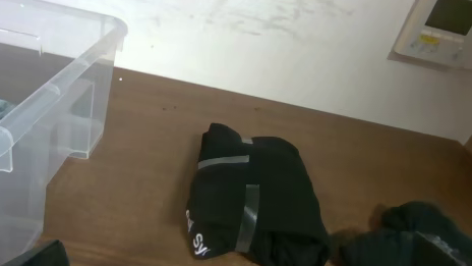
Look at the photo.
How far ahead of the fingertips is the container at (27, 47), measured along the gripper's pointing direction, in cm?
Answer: approx. 31.8 centimetres
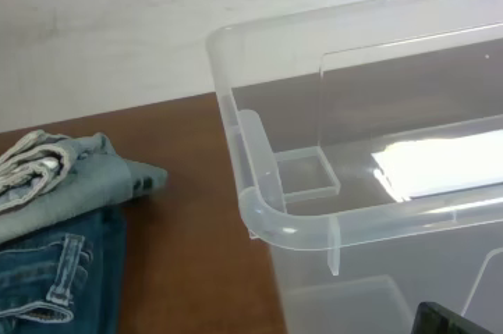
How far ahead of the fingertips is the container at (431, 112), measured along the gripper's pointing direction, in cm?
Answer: approx. 35.0 centimetres
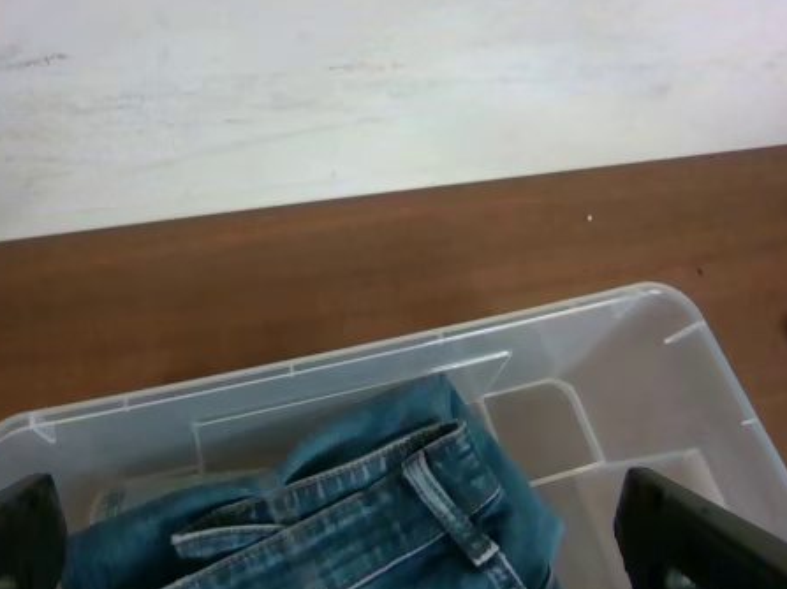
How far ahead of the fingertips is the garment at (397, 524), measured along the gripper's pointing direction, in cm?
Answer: approx. 13.4 centimetres
